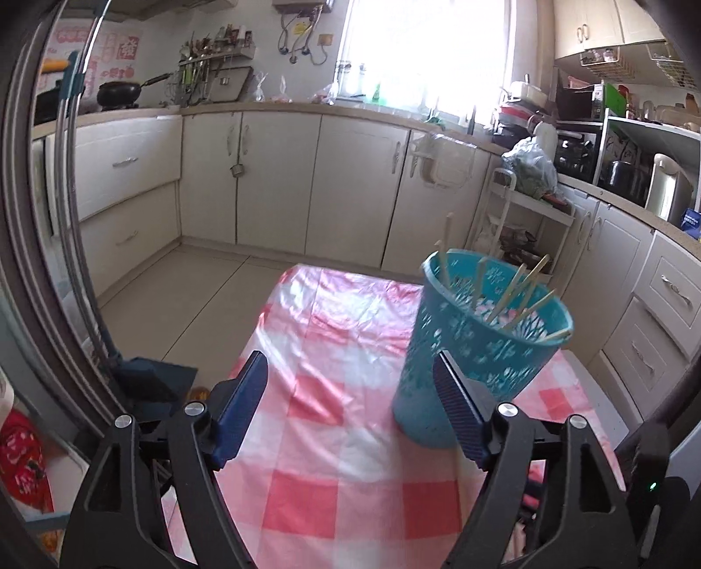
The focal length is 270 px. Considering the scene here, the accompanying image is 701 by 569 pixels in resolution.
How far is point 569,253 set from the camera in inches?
32.72

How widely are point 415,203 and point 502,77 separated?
125.3cm

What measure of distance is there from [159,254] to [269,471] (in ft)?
4.528

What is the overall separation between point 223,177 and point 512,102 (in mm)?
1590

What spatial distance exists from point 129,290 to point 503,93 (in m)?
2.261

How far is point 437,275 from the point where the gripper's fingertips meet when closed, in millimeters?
125

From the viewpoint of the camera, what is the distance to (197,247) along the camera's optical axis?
1.331 metres

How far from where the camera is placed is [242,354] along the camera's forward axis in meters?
0.275

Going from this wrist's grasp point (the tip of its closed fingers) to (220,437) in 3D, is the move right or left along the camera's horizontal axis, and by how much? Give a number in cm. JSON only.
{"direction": "left", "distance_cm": 3.8}

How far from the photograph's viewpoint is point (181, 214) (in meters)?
1.221

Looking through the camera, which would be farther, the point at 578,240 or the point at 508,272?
the point at 578,240

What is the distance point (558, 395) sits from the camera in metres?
0.277

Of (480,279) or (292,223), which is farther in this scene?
(292,223)

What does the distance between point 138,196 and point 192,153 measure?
351 millimetres

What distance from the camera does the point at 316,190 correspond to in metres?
1.122

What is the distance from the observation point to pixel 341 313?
0.378 meters

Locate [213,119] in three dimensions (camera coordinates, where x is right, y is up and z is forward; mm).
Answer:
(-624, 763, 961)

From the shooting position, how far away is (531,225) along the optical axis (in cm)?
103.1

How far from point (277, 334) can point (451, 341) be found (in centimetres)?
22.1

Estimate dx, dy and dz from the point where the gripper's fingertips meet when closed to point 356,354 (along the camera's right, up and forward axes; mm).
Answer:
(10, -50, 186)

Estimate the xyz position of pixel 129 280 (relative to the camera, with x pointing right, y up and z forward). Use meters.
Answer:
(-1.026, 0.020, 0.955)

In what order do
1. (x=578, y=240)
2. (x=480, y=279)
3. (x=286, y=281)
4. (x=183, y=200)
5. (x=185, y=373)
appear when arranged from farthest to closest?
(x=183, y=200)
(x=578, y=240)
(x=185, y=373)
(x=286, y=281)
(x=480, y=279)

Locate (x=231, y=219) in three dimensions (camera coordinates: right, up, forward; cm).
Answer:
(-58.2, 32.3, 122.2)

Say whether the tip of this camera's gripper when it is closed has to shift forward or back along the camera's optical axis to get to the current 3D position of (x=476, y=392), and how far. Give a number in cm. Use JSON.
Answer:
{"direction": "back", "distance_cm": 4.9}

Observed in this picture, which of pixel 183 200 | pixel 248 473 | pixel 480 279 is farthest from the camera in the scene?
pixel 183 200

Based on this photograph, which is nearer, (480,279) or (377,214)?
(480,279)

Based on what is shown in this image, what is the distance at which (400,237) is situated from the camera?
1186mm
